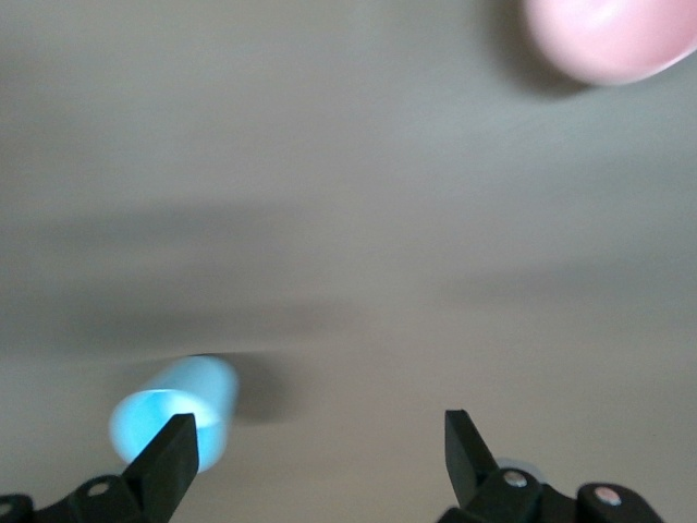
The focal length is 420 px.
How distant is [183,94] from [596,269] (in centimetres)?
39.0

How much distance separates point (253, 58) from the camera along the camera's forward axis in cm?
33.8

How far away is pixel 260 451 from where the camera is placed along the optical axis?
41.7cm

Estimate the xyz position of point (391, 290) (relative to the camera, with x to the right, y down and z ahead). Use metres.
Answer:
(0.037, 0.025, 0.385)

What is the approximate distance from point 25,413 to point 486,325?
0.450 m

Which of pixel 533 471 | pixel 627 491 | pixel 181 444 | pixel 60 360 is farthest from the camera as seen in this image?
pixel 533 471

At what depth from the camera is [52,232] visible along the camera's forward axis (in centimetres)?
36.5

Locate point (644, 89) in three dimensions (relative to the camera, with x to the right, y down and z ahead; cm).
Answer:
(24.3, -14.4, 34.6)

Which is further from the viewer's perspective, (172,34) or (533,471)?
(533,471)

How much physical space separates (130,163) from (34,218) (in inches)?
3.92

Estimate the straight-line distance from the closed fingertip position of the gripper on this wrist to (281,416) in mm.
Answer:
268

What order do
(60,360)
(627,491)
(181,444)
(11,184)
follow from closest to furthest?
1. (627,491)
2. (181,444)
3. (11,184)
4. (60,360)

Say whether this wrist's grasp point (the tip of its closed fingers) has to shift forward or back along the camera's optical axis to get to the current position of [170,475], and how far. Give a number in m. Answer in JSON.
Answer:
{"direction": "back", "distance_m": 0.038}

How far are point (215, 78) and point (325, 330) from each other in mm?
235

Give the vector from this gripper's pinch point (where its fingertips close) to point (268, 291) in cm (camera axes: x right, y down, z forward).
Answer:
(-6.4, -3.4, 21.8)

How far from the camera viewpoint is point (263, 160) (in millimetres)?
356

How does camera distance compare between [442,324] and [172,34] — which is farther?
[442,324]

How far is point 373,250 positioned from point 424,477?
0.802 ft

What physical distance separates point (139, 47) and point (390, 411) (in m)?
0.387

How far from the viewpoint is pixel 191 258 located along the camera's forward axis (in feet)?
1.220

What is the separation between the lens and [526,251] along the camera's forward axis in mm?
377

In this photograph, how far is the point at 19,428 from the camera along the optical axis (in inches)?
16.05

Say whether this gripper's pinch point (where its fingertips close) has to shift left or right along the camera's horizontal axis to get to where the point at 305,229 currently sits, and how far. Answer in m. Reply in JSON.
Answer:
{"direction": "left", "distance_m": 0.029}

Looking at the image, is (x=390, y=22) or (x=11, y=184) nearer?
(x=390, y=22)

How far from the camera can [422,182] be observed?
363mm

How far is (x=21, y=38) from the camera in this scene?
0.331 metres

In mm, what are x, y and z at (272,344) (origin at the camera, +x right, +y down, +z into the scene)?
(-73, 76, 393)
